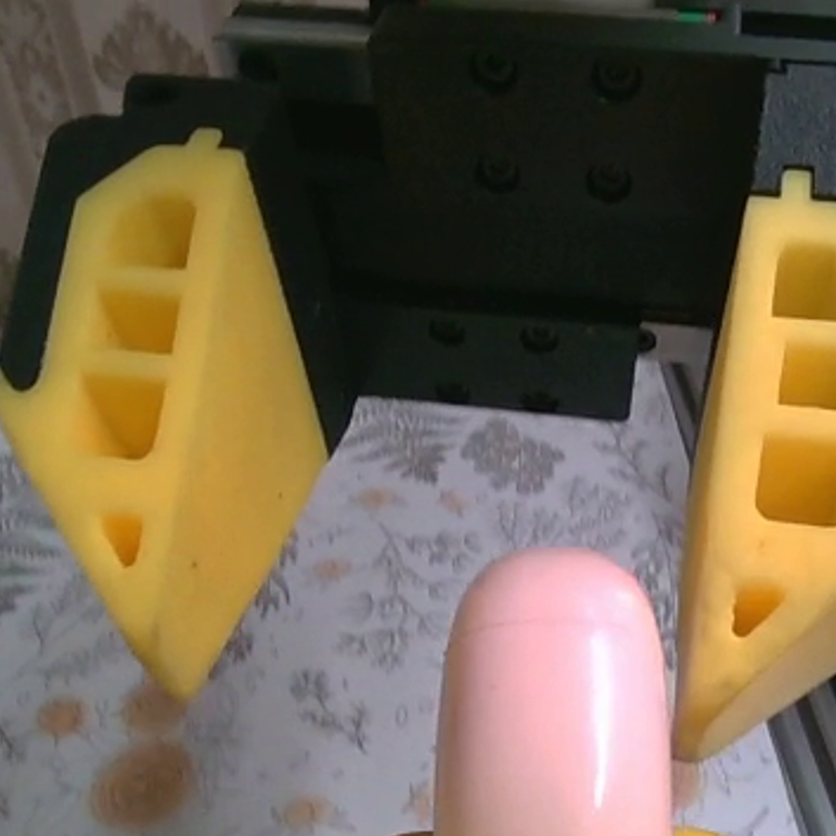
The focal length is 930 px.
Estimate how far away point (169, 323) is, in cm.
11.1
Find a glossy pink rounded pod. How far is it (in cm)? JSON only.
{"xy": [555, 808], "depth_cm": 6.9}
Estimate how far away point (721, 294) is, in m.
0.146
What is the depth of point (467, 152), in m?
0.131
